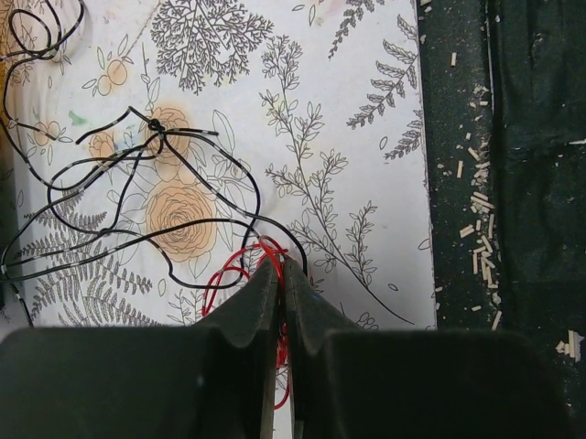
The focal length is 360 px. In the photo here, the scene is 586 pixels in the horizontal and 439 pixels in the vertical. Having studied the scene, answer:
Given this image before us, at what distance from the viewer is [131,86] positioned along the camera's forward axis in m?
0.174

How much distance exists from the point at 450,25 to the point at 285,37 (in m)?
0.067

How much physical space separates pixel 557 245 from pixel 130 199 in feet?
0.613

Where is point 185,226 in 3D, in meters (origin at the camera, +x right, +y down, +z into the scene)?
(-0.048, 0.002, 0.173)

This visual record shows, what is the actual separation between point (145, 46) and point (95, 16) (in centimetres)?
3.4

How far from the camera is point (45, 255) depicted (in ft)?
0.670

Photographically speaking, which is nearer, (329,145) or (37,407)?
(37,407)

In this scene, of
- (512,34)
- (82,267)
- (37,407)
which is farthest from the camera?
(82,267)

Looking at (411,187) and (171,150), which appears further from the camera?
(171,150)

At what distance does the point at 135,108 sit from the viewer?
6.89 inches

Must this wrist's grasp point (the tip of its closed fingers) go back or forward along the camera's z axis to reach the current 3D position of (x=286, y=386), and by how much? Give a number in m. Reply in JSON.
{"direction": "forward", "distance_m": 0.020}

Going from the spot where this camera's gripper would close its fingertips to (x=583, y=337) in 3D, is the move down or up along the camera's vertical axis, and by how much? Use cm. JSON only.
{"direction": "down", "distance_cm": 2.4}

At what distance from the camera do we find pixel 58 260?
20.2 centimetres

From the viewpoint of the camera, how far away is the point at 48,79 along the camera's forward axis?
190 millimetres

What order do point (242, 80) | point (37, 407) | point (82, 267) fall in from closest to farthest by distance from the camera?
point (37, 407)
point (242, 80)
point (82, 267)

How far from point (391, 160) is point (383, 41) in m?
0.045

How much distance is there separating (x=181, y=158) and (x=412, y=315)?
12.4 centimetres

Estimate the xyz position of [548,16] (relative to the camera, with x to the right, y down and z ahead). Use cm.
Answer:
(9.1, -7.2, 12.4)

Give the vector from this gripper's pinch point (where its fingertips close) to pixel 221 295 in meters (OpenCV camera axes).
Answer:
(-0.029, 0.017, 0.021)

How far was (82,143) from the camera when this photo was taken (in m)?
0.188

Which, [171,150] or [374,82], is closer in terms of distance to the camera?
[374,82]

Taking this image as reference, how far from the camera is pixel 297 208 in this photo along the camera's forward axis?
0.507 feet

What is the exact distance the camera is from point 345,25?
140mm

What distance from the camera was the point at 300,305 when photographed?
0.093m

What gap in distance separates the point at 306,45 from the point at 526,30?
3.15 inches

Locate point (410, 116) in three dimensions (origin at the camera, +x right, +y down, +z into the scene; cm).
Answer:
(4.7, -4.0, 13.6)

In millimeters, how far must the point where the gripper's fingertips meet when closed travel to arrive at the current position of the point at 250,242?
22
